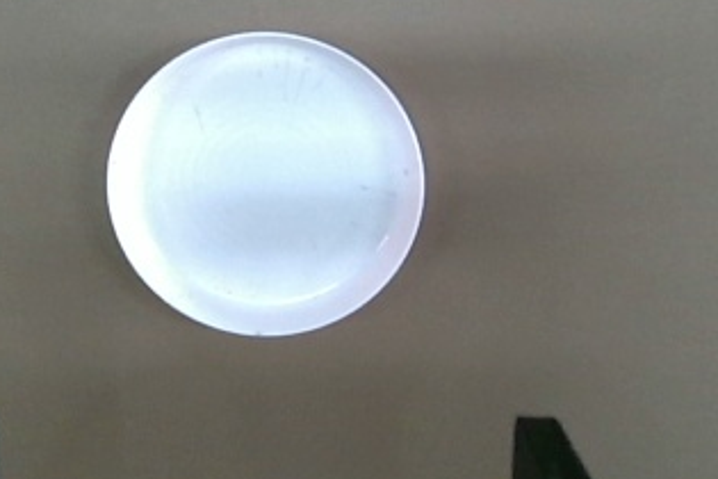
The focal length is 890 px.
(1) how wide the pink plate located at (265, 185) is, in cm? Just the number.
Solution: 18.6
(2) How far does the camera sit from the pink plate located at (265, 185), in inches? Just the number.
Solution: 20.9
